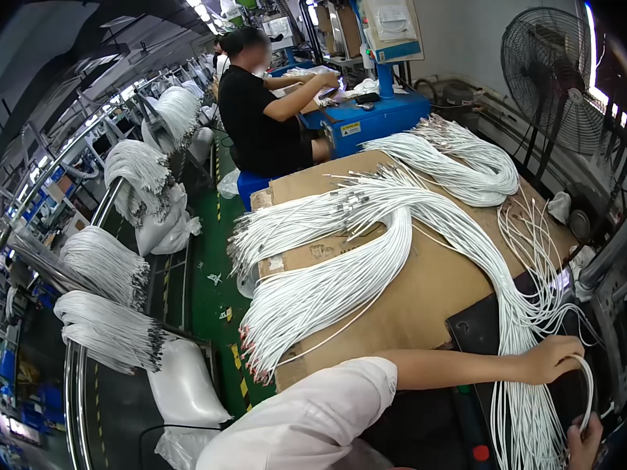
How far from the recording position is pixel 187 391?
2.919 ft

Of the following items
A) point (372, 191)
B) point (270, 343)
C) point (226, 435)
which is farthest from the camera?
point (372, 191)

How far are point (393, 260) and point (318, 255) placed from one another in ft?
0.595

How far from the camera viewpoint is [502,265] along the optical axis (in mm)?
353

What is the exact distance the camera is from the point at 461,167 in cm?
52.7

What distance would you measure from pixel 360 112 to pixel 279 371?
0.963 m

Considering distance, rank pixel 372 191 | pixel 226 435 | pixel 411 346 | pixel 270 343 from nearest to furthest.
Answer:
1. pixel 226 435
2. pixel 411 346
3. pixel 270 343
4. pixel 372 191

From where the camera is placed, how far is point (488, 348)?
307 mm

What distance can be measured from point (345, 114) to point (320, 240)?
0.633 meters

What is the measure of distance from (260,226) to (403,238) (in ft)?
1.160

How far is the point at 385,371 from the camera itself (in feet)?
0.914

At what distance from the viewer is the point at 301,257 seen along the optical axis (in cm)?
56.2

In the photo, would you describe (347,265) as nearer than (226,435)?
No

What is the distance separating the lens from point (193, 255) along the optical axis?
74.57 inches

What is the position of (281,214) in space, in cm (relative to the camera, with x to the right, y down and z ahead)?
(-8.1, -5.2, 60.9)

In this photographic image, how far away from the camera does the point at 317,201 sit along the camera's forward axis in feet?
1.963

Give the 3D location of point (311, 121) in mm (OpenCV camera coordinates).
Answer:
(-3, -574, 1128)

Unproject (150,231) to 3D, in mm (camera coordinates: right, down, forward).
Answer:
(-1250, -42, 1550)

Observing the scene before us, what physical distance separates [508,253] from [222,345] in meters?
1.487

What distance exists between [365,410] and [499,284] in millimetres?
328

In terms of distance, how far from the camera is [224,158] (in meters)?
3.316

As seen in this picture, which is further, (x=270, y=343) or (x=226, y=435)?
(x=270, y=343)

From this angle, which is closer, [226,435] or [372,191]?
[226,435]
